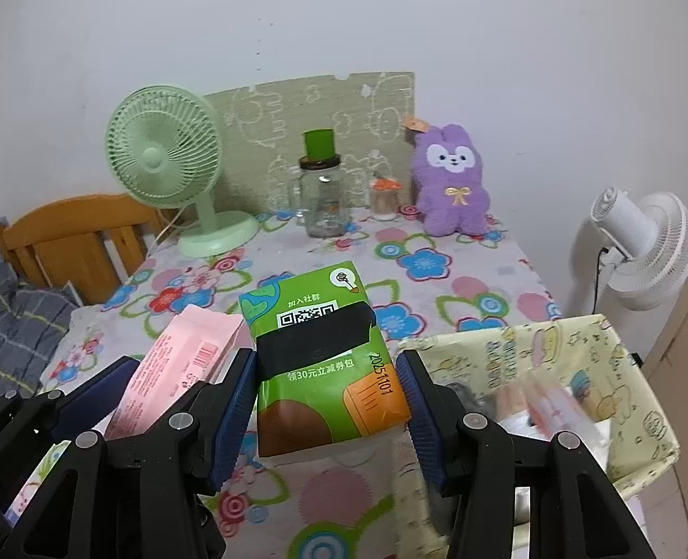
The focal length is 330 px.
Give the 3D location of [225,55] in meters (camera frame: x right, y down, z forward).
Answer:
(-0.232, -0.448, 0.516)

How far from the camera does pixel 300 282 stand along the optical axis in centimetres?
13.2

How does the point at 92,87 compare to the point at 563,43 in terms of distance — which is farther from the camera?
the point at 92,87

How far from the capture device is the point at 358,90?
56.0cm

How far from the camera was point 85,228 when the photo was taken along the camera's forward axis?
0.711 m

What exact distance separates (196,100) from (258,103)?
209 millimetres

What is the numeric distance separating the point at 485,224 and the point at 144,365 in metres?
0.560

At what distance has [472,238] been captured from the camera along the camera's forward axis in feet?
1.792

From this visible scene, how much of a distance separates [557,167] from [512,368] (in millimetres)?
595

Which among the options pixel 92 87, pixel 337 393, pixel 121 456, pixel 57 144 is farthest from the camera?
pixel 57 144

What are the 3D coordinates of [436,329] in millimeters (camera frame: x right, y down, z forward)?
(108, 59, 374)

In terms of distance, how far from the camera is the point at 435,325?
1.247 feet

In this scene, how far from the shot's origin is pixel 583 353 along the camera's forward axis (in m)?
0.237

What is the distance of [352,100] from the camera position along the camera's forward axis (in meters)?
0.573

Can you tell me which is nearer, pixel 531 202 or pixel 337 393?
pixel 337 393

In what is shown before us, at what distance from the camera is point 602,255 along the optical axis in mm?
558

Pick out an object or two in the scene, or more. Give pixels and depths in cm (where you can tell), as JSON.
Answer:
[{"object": "pink pack", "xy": [180, 367], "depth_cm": 13.1}, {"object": "white fan", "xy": [645, 249]}, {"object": "pale yellow fabric bin", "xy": [544, 372], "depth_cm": 23.7}, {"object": "green tissue pack", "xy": [324, 362], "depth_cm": 11.0}]

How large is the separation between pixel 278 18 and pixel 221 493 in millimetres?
728
